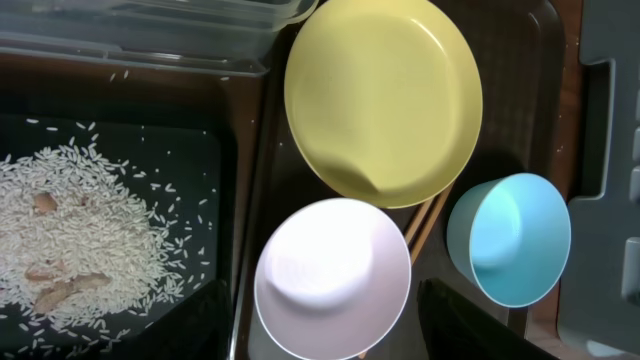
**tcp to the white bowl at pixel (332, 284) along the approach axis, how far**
0.140 meters or so.

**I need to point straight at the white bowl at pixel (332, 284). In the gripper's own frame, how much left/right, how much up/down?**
Go 0.009 meters right and 0.130 meters down.

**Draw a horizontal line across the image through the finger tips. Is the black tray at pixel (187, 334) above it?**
No.

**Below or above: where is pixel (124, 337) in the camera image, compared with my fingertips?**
In the camera image, pixel (124, 337) is below the fingertips.

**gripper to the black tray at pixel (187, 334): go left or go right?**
Going by the photo, left.

